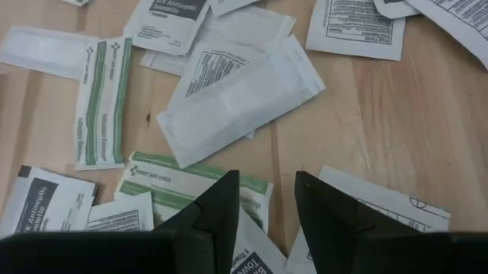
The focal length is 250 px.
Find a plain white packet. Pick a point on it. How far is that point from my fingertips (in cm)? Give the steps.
Where the fingertips would meet: pixel (274, 179), depth ~ 10.9 cm
Plain white packet: pixel (277, 83), depth ~ 13.1 cm
Forward = object depth - fingertip depth = 13.1 - 10.9 = 2.2 cm
Right of the fingertips ~ 0.4 cm
Down from the fingertips ~ -4.6 cm
Total distance = sqrt(forward**2 + right**2 + down**2) = sqrt(2.2**2 + 0.4**2 + (-4.6)**2) = 5.1 cm
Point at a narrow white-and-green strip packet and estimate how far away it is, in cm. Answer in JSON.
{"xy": [155, 175], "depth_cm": 13.4}
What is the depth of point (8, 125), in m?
0.17
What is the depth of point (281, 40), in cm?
13.8
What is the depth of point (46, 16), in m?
0.18
